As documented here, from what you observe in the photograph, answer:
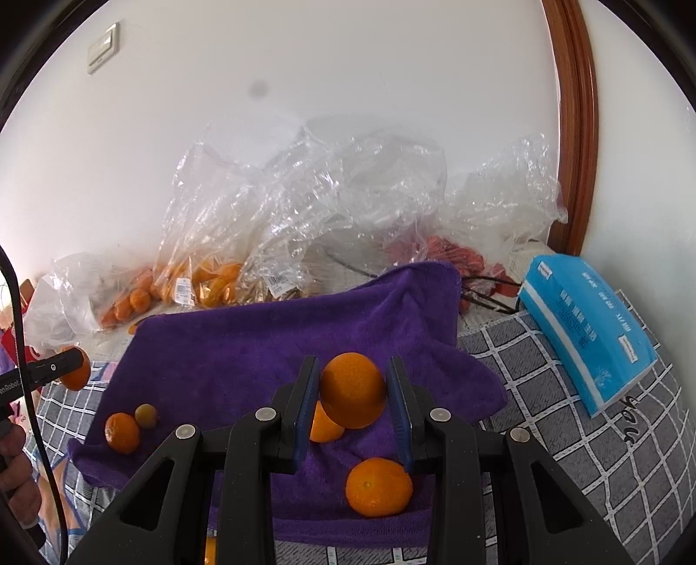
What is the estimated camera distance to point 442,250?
300 mm

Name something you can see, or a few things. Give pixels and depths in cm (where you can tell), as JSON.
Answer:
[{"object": "blue tissue pack", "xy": [587, 330]}, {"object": "smooth orange", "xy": [353, 388], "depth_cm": 10.6}]

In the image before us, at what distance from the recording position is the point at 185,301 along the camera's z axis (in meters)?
0.324

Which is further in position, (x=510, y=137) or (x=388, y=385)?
(x=510, y=137)

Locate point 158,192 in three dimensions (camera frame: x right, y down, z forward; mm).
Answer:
(-325, -173, 336)

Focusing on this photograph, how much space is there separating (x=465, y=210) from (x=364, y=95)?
0.209 m

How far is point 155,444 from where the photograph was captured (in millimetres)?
169

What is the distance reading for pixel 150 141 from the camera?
28.4cm

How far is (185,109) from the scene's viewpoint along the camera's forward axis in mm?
267

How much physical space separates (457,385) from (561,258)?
0.569 ft

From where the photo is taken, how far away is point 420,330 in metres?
0.209

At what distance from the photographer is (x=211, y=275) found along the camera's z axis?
322 millimetres

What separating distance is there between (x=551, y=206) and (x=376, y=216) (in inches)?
9.48

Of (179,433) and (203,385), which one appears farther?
(203,385)

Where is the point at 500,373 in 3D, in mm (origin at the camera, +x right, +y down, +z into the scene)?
(129, 67, 202)

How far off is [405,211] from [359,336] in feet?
0.403

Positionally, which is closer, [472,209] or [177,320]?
[177,320]

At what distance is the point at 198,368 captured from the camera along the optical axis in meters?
0.244
